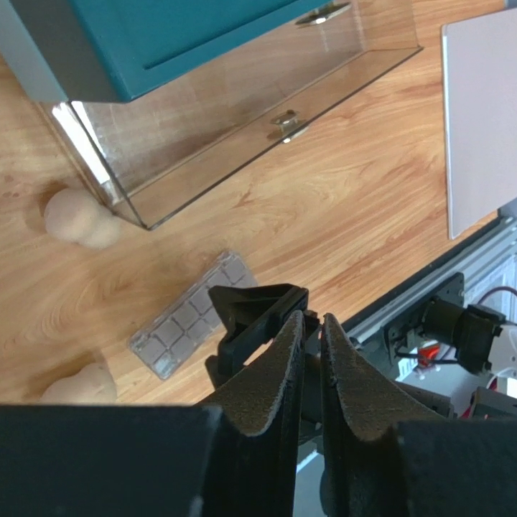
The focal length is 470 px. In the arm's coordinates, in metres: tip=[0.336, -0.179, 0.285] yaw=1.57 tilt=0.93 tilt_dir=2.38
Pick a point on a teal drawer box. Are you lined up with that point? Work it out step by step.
Teal drawer box: at (92, 51)
Where the gripper would land if lowered straight down: (79, 222)
Error right in the image: about -0.023 m (measured parallel to the ground, though from here the point appears right of the landing spot)
Error up in the image: about 0.090 m
Image right, in the arm's axes = (cos(yaw), sin(yaw)) = (cos(1.57), sin(1.57)) = (0.001, 1.000)
Image up, in the arm's axes = (-sin(yaw), cos(yaw)) = (-1.000, 0.001)
Move = error right * image right + error up * image up = -0.023 * (0.001, 1.000) + 0.090 * (-1.000, 0.001) = (-0.090, -0.023) m
Target = tip + move = (0.336, -0.179) + (-0.090, -0.023) = (0.246, -0.202) m
Distance to move = sqrt((-0.090)^2 + (-0.023)^2) = 0.093 m
Lined up (within 0.02 m)? 0.093 >= 0.02, so no
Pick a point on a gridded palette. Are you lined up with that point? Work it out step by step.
Gridded palette: at (166, 342)
Where the gripper would land if lowered straight down: (79, 222)
Error right in the image: about 0.069 m
Error up in the image: about -0.121 m
Image right, in the arm's axes = (cos(yaw), sin(yaw)) = (cos(1.57), sin(1.57)) = (0.001, 1.000)
Image up, in the arm's axes = (-sin(yaw), cos(yaw)) = (-1.000, 0.001)
Move = error right * image right + error up * image up = 0.069 * (0.001, 1.000) + (-0.121) * (-1.000, 0.001) = (0.121, 0.069) m
Target = tip + move = (0.336, -0.179) + (0.121, 0.069) = (0.457, -0.110) m
Distance to move = sqrt(0.121^2 + 0.069^2) = 0.139 m
Lined up (within 0.02 m)? 0.139 >= 0.02, so no
